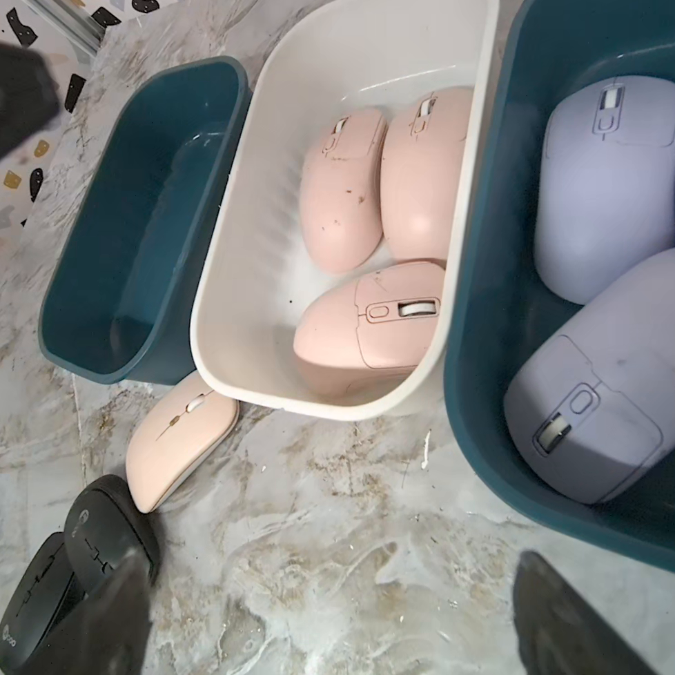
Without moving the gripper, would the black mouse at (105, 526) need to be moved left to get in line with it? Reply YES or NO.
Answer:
NO.
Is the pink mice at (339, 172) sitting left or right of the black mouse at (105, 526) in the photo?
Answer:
Right.
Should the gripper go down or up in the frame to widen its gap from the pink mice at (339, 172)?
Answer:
Down.
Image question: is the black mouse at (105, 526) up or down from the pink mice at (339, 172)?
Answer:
Down.
